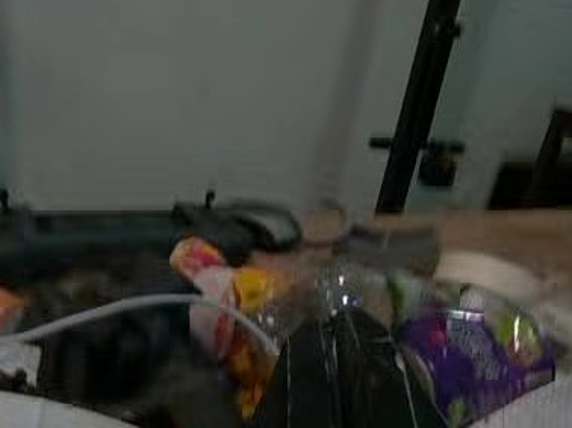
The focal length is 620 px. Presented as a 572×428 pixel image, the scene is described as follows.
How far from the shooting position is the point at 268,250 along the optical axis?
0.524m

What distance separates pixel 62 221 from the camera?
0.460 metres

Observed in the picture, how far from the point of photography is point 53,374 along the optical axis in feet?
0.983

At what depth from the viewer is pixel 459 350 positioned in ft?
1.138

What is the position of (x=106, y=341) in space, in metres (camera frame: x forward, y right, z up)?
(0.291, -0.086, -0.061)

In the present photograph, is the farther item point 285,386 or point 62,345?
point 62,345

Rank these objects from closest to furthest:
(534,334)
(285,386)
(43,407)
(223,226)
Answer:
(285,386) < (43,407) < (534,334) < (223,226)

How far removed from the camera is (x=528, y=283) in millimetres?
425

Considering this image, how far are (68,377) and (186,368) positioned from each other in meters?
0.061

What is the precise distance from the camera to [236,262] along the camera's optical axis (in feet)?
1.533

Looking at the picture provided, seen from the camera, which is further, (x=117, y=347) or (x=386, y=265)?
(x=386, y=265)

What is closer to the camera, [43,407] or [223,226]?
[43,407]

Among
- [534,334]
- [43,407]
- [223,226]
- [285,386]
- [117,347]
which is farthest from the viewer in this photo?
[223,226]

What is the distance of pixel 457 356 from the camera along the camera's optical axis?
342 mm

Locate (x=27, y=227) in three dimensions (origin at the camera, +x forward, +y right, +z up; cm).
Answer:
(43.4, -18.6, -1.0)

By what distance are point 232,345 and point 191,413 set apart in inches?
4.86

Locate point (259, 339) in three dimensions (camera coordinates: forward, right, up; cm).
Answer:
(31.2, -1.3, -6.5)

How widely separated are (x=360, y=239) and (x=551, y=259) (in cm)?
21.4

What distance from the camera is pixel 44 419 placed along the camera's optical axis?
0.227 metres

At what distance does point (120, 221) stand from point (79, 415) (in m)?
0.257

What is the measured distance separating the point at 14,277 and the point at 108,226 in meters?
0.085

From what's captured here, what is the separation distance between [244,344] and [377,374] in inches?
10.21

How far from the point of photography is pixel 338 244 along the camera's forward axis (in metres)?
0.530
